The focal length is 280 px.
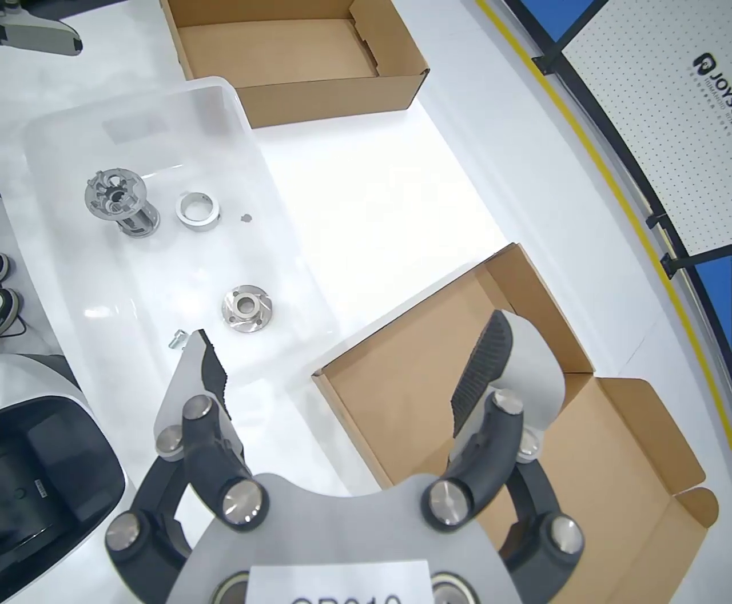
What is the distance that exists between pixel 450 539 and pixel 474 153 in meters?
1.379

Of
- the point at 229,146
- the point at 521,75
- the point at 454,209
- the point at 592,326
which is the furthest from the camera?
the point at 521,75

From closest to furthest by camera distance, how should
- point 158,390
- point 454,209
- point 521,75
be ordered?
point 158,390 → point 454,209 → point 521,75

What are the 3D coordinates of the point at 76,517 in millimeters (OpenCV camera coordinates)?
(-480, 384, 423)

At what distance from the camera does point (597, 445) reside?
31.3 centimetres

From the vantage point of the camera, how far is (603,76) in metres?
1.144

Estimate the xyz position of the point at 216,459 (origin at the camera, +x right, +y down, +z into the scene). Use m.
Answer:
(-0.035, 0.041, 0.067)

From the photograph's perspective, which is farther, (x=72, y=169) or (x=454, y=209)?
(x=454, y=209)

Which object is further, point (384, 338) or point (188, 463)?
point (384, 338)

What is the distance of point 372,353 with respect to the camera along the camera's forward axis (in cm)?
34.1

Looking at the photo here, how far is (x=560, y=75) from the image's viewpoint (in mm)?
1347

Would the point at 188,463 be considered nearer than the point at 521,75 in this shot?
Yes

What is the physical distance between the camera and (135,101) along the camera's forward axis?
0.253 meters

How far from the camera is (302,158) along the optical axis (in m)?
0.390

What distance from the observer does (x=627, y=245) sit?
124.7 centimetres

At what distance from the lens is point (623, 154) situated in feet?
4.223

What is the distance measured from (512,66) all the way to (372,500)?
1981 mm

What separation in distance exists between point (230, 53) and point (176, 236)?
31.7 cm

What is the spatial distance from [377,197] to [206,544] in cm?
40.4

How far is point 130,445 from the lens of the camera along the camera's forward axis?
10.27 inches

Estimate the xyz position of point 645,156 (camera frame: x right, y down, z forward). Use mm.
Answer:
(1346, -641, 1176)

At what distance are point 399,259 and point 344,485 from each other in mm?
281

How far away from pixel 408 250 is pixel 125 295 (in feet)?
1.128
